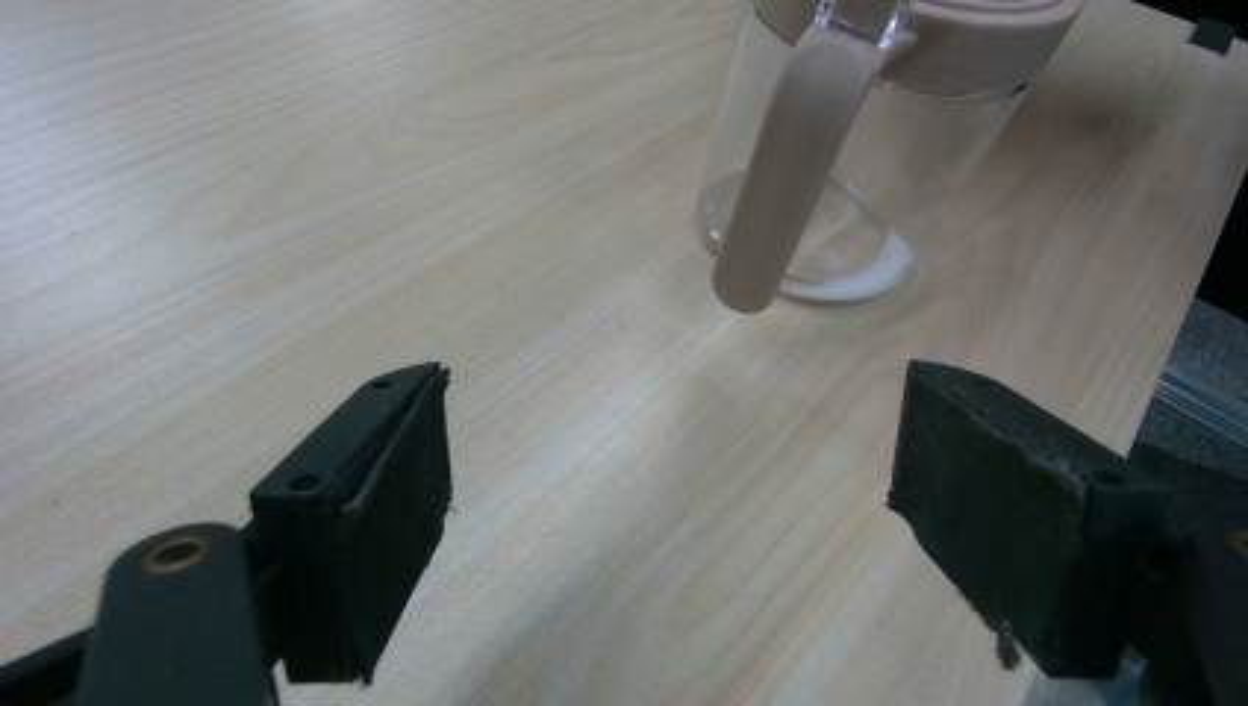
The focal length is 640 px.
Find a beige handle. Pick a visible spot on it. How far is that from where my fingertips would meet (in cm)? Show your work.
Where the fingertips would meet: at (678, 395), depth ≈ 11.4 cm
Beige handle: at (834, 66), depth ≈ 12.7 cm
Ahead = object depth − fingertip depth = 12.7 − 11.4 = 1.3 cm
Right of the fingertips ≈ 3.2 cm
Down from the fingertips ≈ -6.5 cm
Distance = √(ahead² + right² + down²) = √(1.3² + 3.2² + (-6.5)²) = 7.4 cm
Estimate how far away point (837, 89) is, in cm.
12.8
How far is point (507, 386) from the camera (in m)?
0.18
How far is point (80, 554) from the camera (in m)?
0.14
